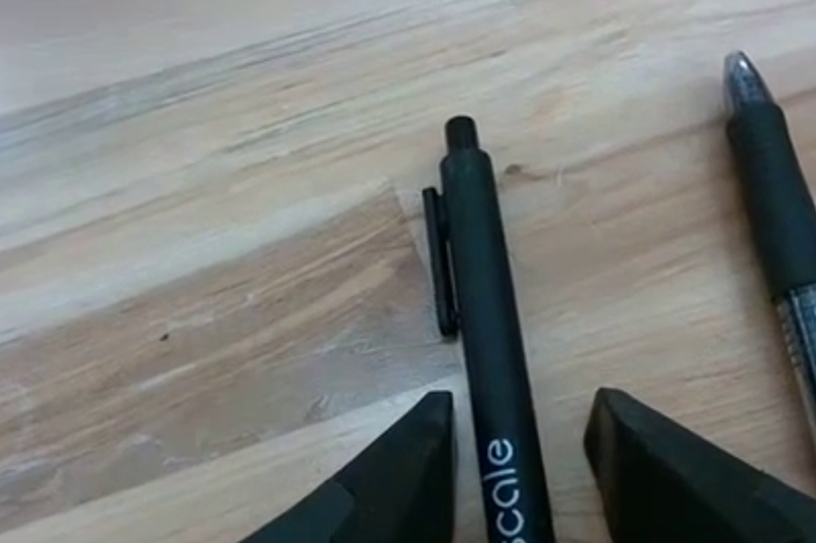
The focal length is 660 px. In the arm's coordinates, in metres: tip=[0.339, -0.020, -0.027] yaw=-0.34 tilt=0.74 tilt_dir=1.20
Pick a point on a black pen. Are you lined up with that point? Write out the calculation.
Black pen: pixel (494, 384)
Going straight down, the gripper lands at: (524, 423)
Offset right in the image ≈ -0.006 m
Offset up in the image ≈ 0.004 m
Image right, in the arm's axes = (cos(yaw), sin(yaw)) = (cos(-0.34), sin(-0.34)) = (0.943, -0.333)
Image up, in the arm's axes = (-sin(yaw), cos(yaw)) = (0.333, 0.943)
Move = offset right × image right + offset up × image up = -0.006 × (0.943, -0.333) + 0.004 × (0.333, 0.943) = (-0.004, 0.006) m
New position = tip + move = (0.339, -0.020) + (-0.004, 0.006) = (0.335, -0.014) m
Distance to move = √((-0.004)² + 0.006²) = 0.007 m
Lined up (within 0.02 m)? 0.007 < 0.02, so yes
